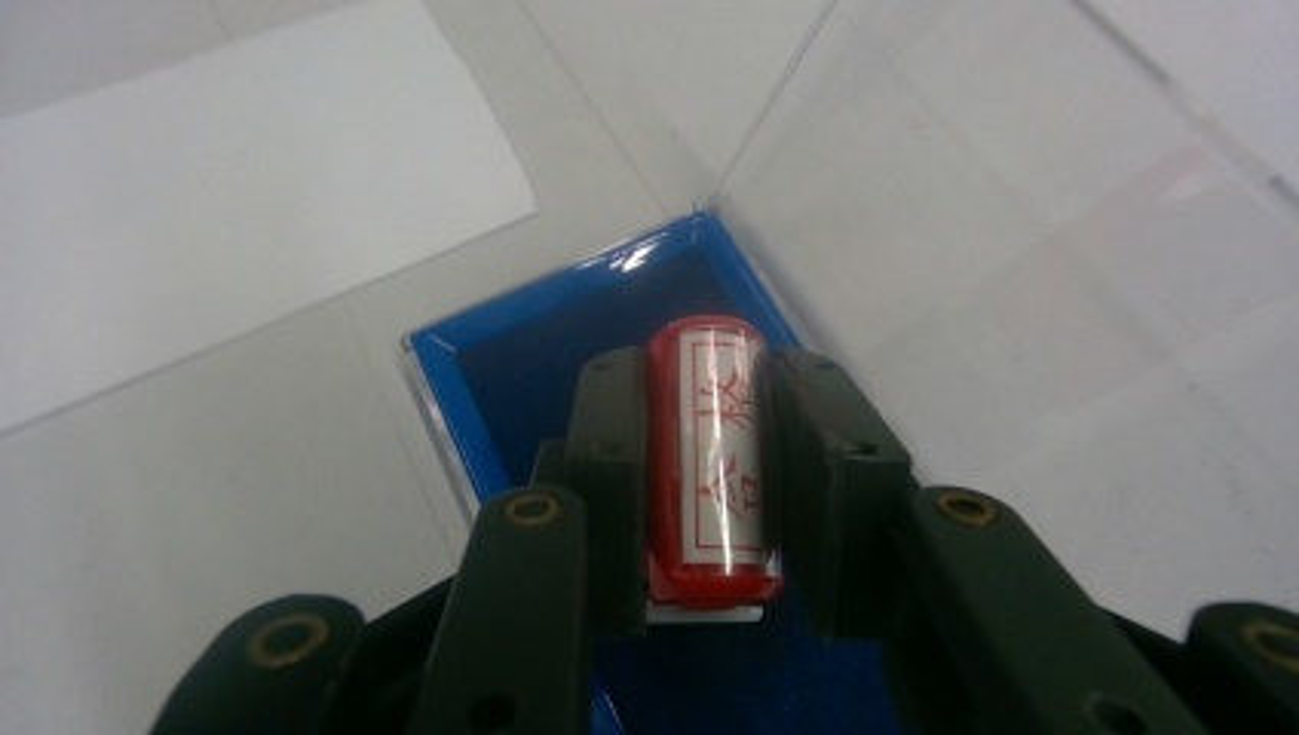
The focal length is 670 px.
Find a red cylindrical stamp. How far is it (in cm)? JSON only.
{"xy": [715, 568], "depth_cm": 8.7}
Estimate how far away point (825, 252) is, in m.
0.189
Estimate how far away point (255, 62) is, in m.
0.211
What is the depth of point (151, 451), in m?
0.161
